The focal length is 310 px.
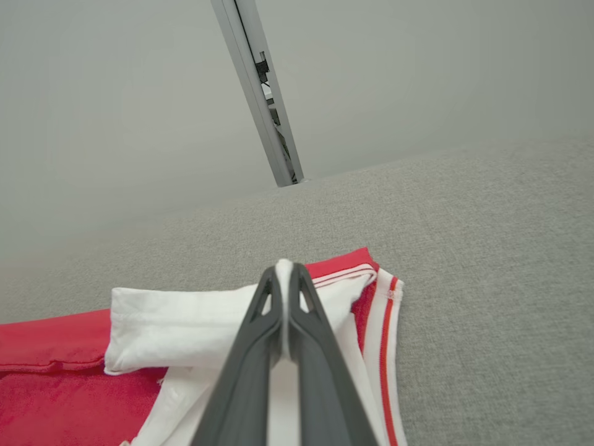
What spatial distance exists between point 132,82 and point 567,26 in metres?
0.79

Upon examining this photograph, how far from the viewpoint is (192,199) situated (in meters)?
0.73

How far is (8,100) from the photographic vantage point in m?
0.60

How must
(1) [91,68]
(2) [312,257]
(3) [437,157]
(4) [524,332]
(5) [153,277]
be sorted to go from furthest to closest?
(1) [91,68], (3) [437,157], (5) [153,277], (2) [312,257], (4) [524,332]

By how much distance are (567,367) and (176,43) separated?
675 millimetres

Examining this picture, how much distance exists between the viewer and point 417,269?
0.22 m

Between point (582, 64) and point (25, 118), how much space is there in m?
1.10

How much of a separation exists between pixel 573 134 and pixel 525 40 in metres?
0.31

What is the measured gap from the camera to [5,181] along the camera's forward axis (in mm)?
701

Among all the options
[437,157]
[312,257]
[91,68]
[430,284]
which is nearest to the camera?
[430,284]

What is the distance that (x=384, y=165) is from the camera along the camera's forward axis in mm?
391

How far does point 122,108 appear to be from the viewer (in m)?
0.61

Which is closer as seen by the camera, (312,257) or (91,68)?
(312,257)

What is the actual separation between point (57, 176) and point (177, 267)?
62.5 centimetres

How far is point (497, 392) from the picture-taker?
5.85 inches

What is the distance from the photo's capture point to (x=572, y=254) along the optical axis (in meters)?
0.20

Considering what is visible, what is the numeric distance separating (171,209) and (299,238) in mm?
563

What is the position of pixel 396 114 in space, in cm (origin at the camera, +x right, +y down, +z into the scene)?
(19.7, -21.5, 61.6)

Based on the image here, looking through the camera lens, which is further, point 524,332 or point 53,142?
point 53,142

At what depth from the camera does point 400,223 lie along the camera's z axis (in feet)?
0.89

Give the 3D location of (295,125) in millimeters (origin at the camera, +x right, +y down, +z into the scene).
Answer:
(-4, -203, 640)

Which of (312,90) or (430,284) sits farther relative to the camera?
(312,90)

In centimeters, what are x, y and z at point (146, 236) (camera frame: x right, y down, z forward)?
(-19.6, 1.8, 38.8)
